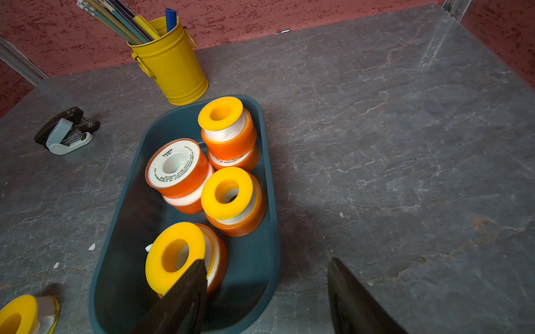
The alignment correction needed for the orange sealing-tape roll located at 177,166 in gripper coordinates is 116 millimeters left and 25 millimeters down.
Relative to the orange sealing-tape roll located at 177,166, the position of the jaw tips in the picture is lower.
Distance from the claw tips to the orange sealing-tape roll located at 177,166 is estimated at 196 millimeters.
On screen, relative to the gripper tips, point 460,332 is lower.
